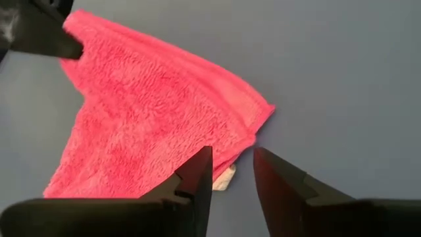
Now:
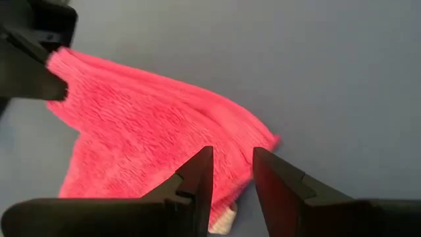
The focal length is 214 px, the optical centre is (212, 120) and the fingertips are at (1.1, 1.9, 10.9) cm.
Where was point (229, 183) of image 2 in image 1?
[229, 148]
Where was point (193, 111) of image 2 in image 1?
[195, 82]
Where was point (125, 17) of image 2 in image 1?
out of view
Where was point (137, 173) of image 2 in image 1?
[140, 139]
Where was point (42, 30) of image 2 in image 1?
out of view
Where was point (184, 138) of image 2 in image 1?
[187, 108]
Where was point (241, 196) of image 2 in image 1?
[240, 158]
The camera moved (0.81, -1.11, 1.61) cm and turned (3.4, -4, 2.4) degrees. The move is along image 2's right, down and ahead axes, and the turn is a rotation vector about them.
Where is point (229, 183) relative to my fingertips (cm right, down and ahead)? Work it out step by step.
Same point in image 1: (229, 148)
Lens distortion: small
With the camera's turn undone = (229, 148) rotated by (-3.4, 4, -2.4) degrees = (246, 160)
Parallax in y = 160 - 183 = -23 px
Pixels from centre = 160 - 120 = 40 px
Depth = (focal length × move down - pixels from centre × move ahead) / parallax = (214 × (-1.11) - 40 × 1.61) / (-23) = (-237.54 - 64.4) / (-23) = -301.94 / (-23) = 13.1 cm
Right of the camera = (x - centre x) × depth / focal length = (229 - 212) × 13.1 / 214 = 1.0 cm
Down from the camera = (y - centre y) × depth / focal length = (183 - 120) × 13.1 / 214 = 3.9 cm
Offset = (right, down, depth) - fingertips = (1.0, 3.9, 13.1) - (1.1, 1.9, 10.9) = (-0.1, 2.0, 2.2) cm
Is that point where the fingertips would close? no
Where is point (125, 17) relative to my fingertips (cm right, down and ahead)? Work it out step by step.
Same point in image 1: out of view, so can't triangulate
Depth ≈ 25.3 cm
Right of the camera = (x - centre x) × depth / focal length = (125 - 212) × 25.3 / 214 = -10.3 cm
Down from the camera = (y - centre y) × depth / focal length = (17 - 120) × 25.3 / 214 = -12.2 cm
Offset = (right, down, depth) - fingertips = (-10.3, -12.2, 25.3) - (1.1, 1.9, 10.9) = (-11.4, -14.1, 14.4) cm
Is that point where the fingertips would close? no
